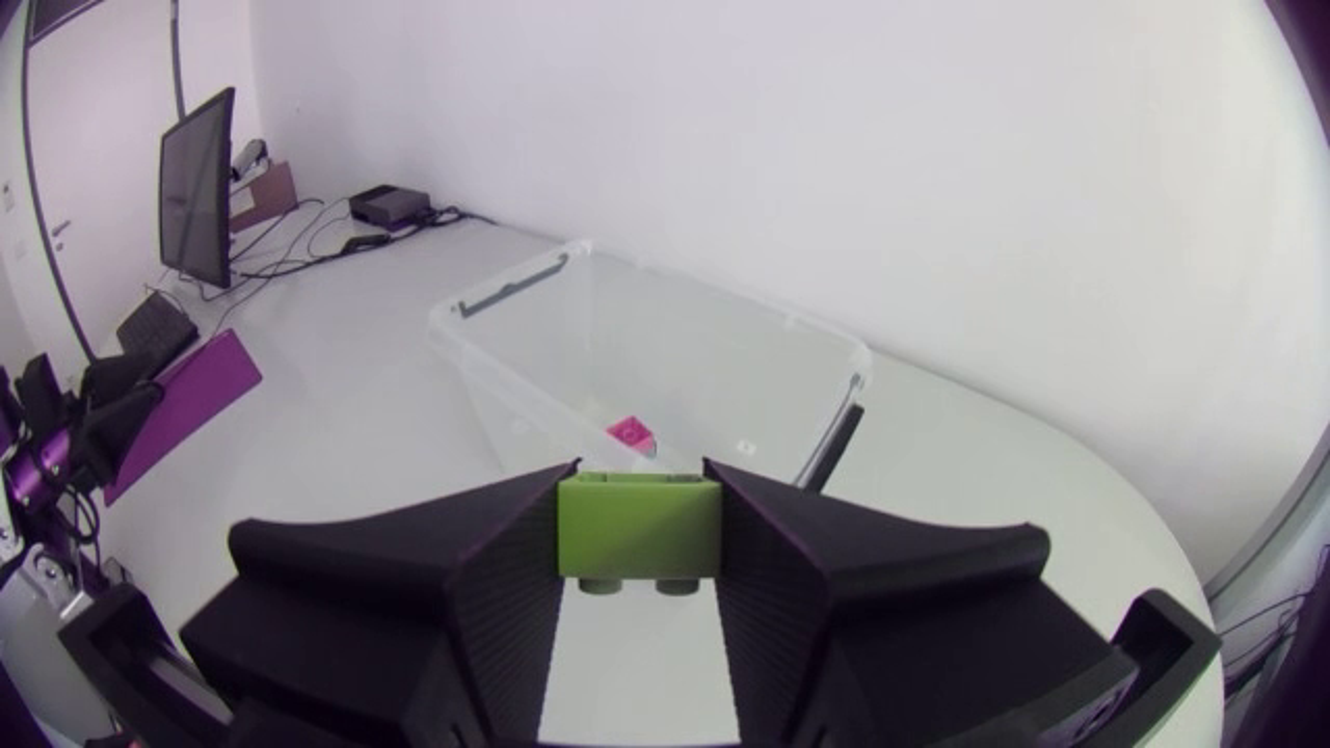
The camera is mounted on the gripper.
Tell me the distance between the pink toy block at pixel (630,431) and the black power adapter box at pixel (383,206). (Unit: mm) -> 848
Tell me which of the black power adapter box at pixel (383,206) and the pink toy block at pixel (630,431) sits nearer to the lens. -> pink toy block
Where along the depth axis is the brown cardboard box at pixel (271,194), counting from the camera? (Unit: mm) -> 1562
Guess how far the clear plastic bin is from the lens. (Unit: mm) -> 480
